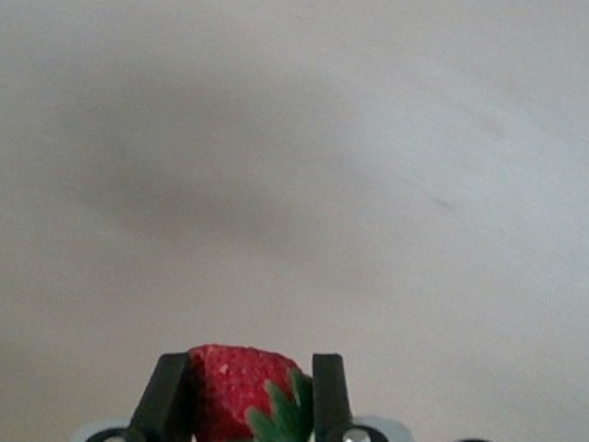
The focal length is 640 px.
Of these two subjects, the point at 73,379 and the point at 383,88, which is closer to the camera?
the point at 383,88

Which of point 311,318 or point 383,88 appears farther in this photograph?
point 311,318

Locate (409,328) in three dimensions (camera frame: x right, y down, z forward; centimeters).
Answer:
(6.0, 5.5, 34.1)

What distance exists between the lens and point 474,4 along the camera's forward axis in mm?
313

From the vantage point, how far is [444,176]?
1.076 feet

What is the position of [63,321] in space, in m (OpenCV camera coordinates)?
(-0.125, 0.054, 0.354)

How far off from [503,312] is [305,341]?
0.104 meters

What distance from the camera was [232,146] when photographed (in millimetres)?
333

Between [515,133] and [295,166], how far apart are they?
0.372ft

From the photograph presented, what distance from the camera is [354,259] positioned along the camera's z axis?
33.7 cm

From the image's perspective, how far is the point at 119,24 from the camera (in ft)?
1.071

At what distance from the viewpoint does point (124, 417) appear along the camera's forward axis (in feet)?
1.180

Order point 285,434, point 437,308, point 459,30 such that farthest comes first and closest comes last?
1. point 437,308
2. point 459,30
3. point 285,434

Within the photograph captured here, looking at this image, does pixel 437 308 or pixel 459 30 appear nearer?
pixel 459 30

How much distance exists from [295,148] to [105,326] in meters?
0.141

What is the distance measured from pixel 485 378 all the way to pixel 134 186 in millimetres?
210

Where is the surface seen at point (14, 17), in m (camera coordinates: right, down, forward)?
(-0.149, -0.108, 0.330)

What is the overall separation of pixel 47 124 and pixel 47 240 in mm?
62

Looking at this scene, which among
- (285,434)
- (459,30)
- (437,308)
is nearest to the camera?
(285,434)

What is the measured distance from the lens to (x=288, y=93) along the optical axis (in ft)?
1.071

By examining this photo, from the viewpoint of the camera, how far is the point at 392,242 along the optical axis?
1.098 ft

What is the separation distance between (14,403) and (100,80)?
184 mm

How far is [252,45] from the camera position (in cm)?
32.4
